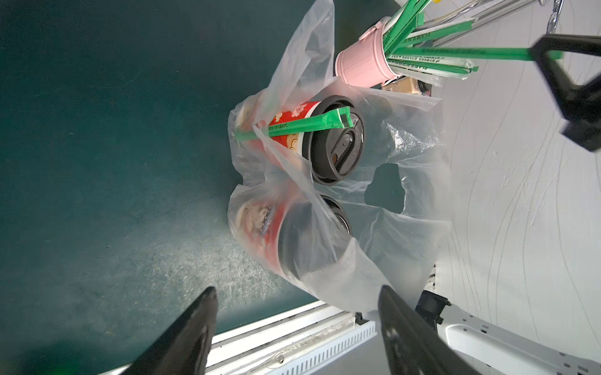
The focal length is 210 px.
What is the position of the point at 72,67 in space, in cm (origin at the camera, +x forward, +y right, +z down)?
(22.6, -24.4, -11.7)

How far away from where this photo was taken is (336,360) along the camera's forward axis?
1.466 feet

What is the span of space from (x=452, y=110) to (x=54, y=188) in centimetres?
91.8

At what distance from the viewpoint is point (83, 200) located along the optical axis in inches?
9.15

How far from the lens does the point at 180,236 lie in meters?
0.286

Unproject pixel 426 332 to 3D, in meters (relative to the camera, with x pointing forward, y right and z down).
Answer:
(0.068, 0.042, 0.046)

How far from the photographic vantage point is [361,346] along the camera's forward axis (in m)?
0.492

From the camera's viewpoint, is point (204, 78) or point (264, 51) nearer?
point (204, 78)

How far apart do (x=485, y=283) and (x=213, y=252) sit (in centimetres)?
73.5

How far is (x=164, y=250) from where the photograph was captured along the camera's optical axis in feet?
0.906

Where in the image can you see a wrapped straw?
(471, 53)

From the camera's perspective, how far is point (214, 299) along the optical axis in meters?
0.093

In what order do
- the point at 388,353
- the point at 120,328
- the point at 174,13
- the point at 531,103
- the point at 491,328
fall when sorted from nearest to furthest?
the point at 388,353, the point at 120,328, the point at 174,13, the point at 491,328, the point at 531,103

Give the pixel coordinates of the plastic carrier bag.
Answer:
(407, 233)

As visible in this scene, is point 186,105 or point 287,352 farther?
point 287,352

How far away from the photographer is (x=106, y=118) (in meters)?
0.243

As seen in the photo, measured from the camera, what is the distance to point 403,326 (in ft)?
0.245

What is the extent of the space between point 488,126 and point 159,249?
0.836 m

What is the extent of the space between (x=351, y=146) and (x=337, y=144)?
24mm

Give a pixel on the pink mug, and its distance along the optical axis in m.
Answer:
(357, 65), 0.406 m
